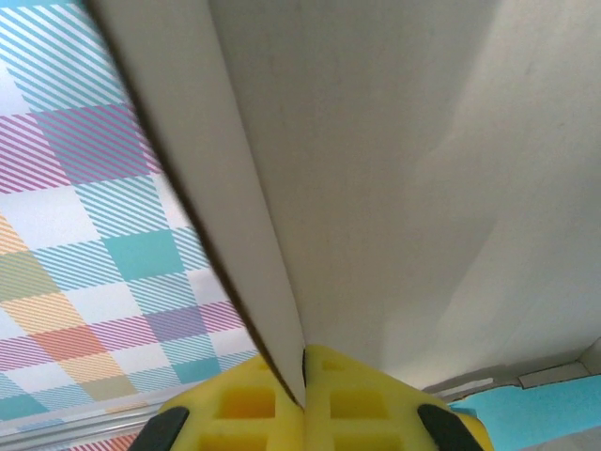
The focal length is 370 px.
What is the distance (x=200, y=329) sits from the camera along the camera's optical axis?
65.8 cm

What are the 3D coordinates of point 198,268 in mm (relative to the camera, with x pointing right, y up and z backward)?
(-146, -62, -551)

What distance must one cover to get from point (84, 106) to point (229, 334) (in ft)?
1.512

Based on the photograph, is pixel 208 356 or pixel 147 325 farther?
pixel 208 356

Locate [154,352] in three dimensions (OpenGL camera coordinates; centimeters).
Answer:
(-26.3, -23.4, -68.1)

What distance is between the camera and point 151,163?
42.1 cm

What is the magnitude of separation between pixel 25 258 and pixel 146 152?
23.4cm

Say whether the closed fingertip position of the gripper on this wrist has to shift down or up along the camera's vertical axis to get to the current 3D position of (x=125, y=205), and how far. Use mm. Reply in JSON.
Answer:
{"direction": "up", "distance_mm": 61}

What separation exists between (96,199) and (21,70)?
153 millimetres

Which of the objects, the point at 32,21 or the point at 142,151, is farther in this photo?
the point at 142,151

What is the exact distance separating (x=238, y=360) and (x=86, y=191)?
1.547 ft

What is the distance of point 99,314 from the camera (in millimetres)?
579

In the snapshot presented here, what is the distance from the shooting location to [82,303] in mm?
553

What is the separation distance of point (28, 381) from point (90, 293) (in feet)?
0.915

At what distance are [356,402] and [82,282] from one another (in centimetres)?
55.5

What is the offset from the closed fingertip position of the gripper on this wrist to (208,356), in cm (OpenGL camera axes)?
(-17.4, -22.1, -63.3)

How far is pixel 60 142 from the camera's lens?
0.384 m

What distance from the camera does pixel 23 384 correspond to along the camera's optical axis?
2.189 ft

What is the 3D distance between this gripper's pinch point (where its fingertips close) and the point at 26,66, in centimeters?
38.8

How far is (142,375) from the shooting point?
2.382 ft

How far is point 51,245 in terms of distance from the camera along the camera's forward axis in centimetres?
47.1

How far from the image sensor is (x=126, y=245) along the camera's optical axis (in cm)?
49.5

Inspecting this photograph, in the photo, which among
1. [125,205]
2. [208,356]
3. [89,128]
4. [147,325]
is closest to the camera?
[89,128]

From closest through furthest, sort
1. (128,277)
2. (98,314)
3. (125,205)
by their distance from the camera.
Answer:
(125,205), (128,277), (98,314)

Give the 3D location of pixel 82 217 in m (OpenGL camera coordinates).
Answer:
(-0.264, 0.011, -0.452)

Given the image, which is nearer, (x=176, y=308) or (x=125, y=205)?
(x=125, y=205)
